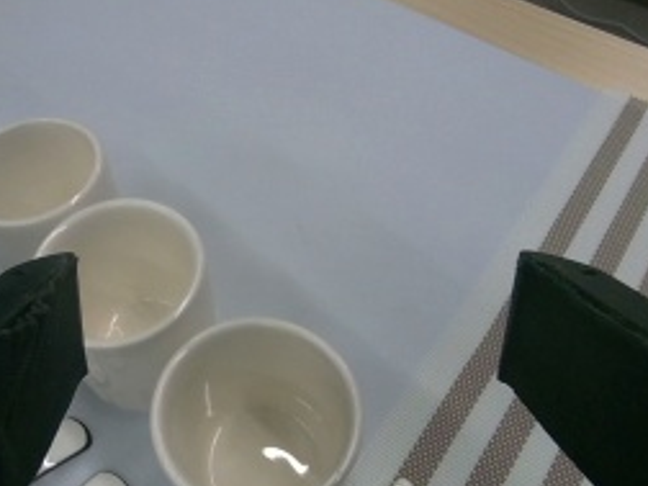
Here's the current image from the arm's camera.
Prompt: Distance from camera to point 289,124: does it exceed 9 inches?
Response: yes

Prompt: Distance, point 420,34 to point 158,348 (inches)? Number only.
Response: 11.8

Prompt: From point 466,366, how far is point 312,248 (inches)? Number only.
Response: 3.5

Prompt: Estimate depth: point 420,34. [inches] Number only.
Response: 15.5

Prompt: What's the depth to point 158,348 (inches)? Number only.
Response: 7.2

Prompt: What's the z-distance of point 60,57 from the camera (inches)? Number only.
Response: 14.4

